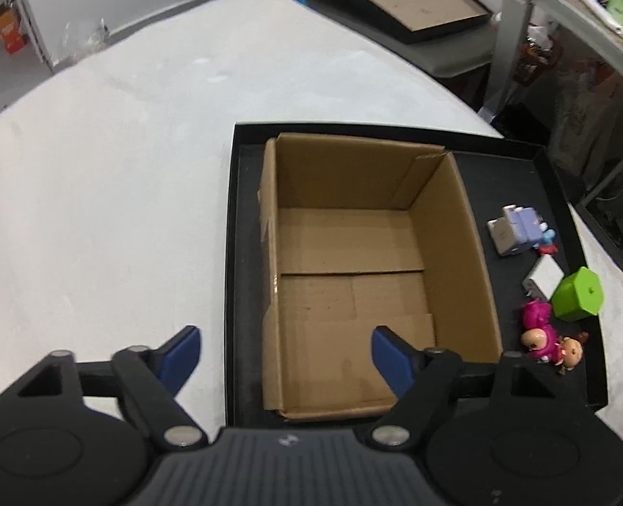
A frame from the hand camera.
Operator: Tell me the distance from the camera to the spot at pixel <242, 113>.
[A] 637 mm
[B] 1055 mm
[C] 385 mm
[D] 232 mm
Robot: C
Operator: The spot at pixel <18, 77> from the spot at pixel <242, 113>, distance?
[A] 837 mm
[B] 4860 mm
[C] 2704 mm
[D] 1504 mm
Robot: D
Operator: Is the spot at pixel <572, 273> out past 670 mm from the camera?
[A] Yes
[B] No
Robot: B
